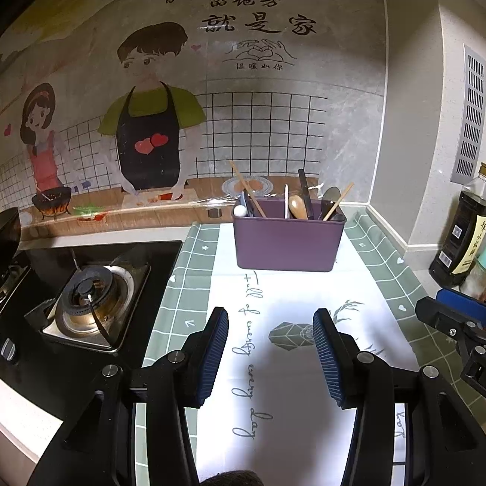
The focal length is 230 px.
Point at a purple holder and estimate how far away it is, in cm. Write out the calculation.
Location: (273, 242)
Opposite edges: (234, 232), (341, 237)
Size in pixels = √((341 − 234)² + (237 − 232)²) = 107 px
True size ≈ 18.1 cm
Depth = focal length × true size ÷ size in pixels = 230 × 18.1 ÷ 107 = 38.9 cm
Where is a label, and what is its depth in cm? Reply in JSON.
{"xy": [462, 264], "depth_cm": 33.9}
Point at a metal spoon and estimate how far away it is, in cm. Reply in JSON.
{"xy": [331, 194], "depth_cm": 40.7}
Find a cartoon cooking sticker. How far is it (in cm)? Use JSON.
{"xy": [147, 119], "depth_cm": 39.2}
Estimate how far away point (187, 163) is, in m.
0.468
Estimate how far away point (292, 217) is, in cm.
42.3
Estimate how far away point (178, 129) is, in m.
0.420
